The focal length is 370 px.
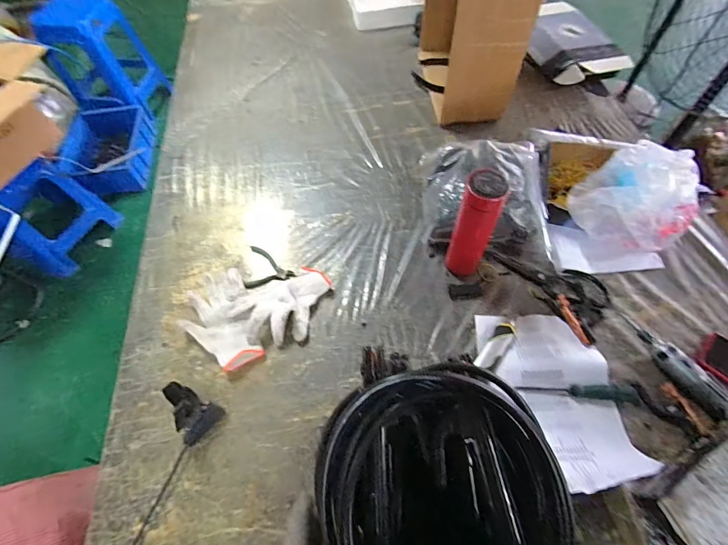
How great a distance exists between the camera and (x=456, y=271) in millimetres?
737

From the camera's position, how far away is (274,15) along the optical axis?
1249 mm

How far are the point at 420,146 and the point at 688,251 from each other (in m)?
0.613

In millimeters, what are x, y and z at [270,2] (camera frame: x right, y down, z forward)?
(-326, -948, 1292)

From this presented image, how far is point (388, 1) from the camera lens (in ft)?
3.862

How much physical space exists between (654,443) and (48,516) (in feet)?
3.076

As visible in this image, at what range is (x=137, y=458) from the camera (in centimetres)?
60.8

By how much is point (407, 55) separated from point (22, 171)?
1.502 meters

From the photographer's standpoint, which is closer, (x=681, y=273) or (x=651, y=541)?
(x=651, y=541)

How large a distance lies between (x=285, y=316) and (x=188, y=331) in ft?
0.596

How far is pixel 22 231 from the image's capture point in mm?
1553

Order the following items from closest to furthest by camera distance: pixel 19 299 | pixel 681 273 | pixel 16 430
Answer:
pixel 681 273
pixel 16 430
pixel 19 299

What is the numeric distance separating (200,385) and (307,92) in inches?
32.64

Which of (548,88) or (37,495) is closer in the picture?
(37,495)

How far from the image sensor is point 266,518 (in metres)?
0.565

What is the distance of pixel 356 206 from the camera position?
2.755ft

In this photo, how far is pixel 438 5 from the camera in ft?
3.202

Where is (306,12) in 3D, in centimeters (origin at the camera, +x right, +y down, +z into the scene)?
(-19.6, -88.2, 124.9)

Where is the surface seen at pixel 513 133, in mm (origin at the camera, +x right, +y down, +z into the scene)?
(366, -341, 904)

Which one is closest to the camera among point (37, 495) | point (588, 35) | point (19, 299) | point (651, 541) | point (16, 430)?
point (651, 541)

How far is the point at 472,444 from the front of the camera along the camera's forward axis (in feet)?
1.178

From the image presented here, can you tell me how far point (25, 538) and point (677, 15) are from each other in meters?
2.498

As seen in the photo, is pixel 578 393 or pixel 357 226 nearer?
pixel 578 393
